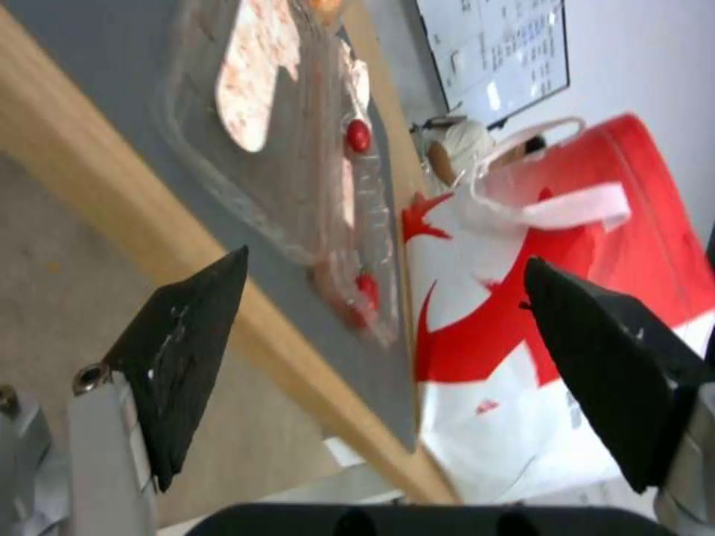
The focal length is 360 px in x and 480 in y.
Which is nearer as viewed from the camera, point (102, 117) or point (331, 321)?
point (102, 117)

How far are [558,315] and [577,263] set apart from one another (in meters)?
0.267

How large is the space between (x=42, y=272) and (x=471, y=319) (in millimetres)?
930

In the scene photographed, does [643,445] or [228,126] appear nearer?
[643,445]

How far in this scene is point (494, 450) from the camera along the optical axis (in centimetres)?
37.8

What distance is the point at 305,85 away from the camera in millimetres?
309

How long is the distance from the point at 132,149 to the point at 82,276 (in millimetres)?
944

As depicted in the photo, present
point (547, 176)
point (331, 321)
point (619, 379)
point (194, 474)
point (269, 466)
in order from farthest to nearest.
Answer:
point (269, 466) > point (194, 474) > point (547, 176) > point (331, 321) > point (619, 379)

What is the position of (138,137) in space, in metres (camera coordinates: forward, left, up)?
(0.142, 0.087, 0.039)

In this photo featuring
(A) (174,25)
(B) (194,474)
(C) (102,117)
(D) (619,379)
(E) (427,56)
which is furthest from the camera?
(E) (427,56)

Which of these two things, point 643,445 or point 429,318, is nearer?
point 643,445

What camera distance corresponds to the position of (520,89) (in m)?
2.886

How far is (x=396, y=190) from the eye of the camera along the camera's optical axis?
575 mm

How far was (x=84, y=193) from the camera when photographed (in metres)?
0.136

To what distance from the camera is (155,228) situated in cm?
14.6

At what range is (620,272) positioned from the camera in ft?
1.045

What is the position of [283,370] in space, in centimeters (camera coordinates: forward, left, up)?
(21.7, 4.4, -4.6)

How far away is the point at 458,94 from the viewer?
9.803ft

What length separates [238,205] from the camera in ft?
0.608

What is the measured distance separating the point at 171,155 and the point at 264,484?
1372 mm

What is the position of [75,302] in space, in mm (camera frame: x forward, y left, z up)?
(856, 676, -61)

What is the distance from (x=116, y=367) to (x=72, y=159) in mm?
82

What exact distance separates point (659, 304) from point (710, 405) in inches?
12.17
